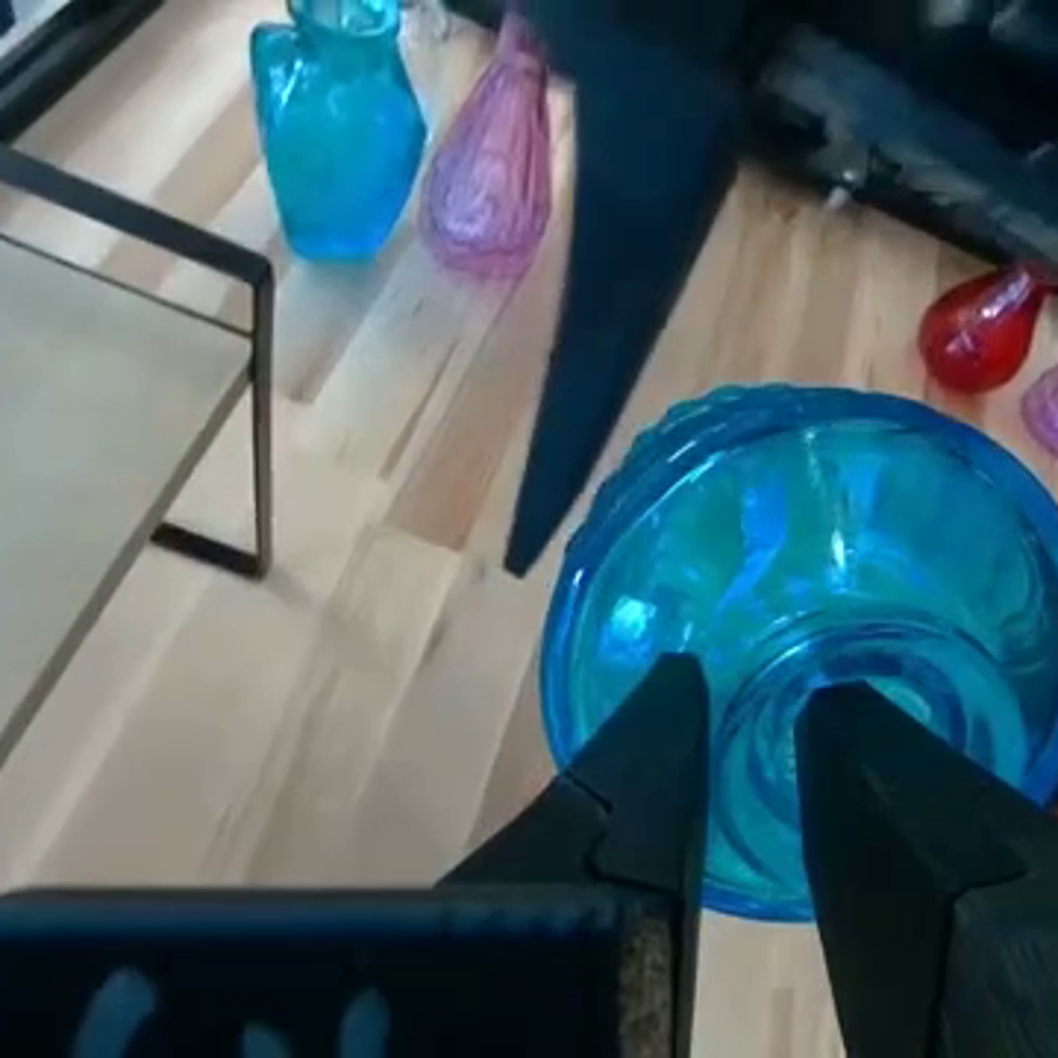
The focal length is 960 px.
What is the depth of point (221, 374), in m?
0.269
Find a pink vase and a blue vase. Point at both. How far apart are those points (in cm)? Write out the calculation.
Pink vase: pixel (486, 174), depth ≈ 47.8 cm
Blue vase: pixel (336, 104), depth ≈ 41.2 cm
Offset across the image ≈ 5.3 cm
Depth offset = 47.8 - 41.2 = 6.6 cm
Straight-line distance = √(offset across the image² + depth offset²) = √(5.3² + 6.6²) = 8.5 cm
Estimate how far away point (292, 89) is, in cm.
40.9
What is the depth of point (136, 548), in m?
0.245
